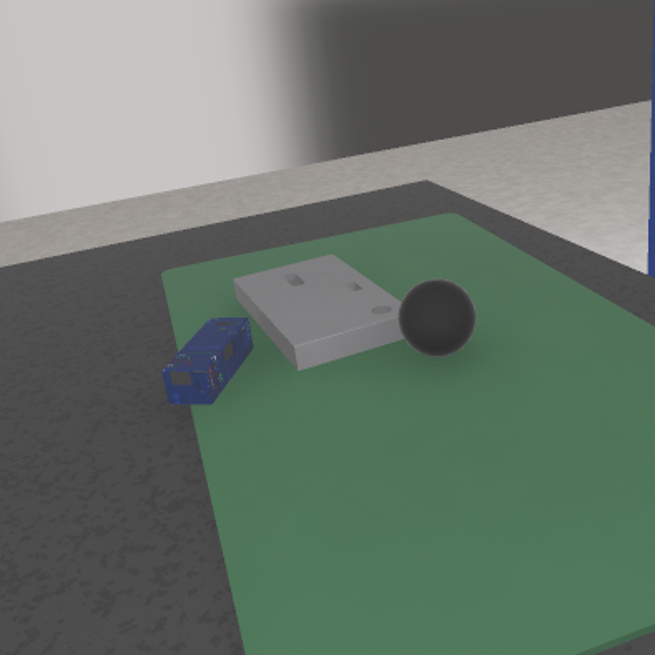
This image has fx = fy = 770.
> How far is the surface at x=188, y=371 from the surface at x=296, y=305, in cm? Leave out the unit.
9.8
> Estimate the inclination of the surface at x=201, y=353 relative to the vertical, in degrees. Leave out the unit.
90
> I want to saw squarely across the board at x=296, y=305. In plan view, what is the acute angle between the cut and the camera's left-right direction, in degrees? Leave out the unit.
18
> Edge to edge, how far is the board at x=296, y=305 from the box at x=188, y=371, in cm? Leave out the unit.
1.3
